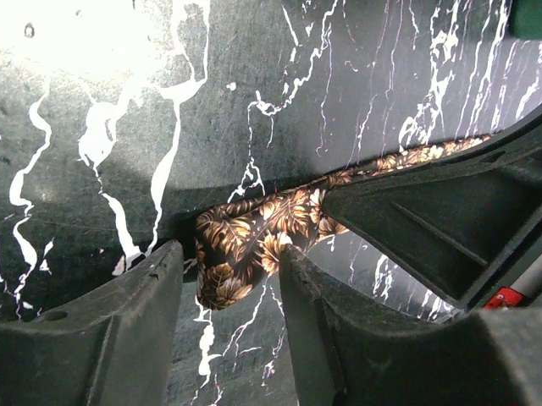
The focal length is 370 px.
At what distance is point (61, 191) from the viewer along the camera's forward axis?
0.109 metres

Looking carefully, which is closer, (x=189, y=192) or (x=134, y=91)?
(x=134, y=91)

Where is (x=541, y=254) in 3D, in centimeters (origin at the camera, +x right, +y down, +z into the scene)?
(10.3, 2.0, 15.0)

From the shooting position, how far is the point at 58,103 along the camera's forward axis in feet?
0.335

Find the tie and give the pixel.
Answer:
(246,255)

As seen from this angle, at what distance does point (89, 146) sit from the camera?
11.2 cm

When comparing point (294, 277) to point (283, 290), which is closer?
point (294, 277)

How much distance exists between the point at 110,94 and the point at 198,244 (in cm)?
6.2

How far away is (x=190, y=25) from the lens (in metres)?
0.127

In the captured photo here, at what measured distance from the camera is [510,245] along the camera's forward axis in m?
0.155

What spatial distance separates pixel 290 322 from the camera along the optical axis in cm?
12.3

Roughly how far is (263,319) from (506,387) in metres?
0.180

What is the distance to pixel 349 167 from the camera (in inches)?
8.92

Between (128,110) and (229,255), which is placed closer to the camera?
(128,110)

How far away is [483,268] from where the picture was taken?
16.7cm

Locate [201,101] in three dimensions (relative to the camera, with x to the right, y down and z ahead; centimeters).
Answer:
(-2.7, -3.9, 13.8)

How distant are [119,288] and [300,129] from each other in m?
0.122

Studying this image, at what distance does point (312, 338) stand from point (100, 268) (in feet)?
0.264
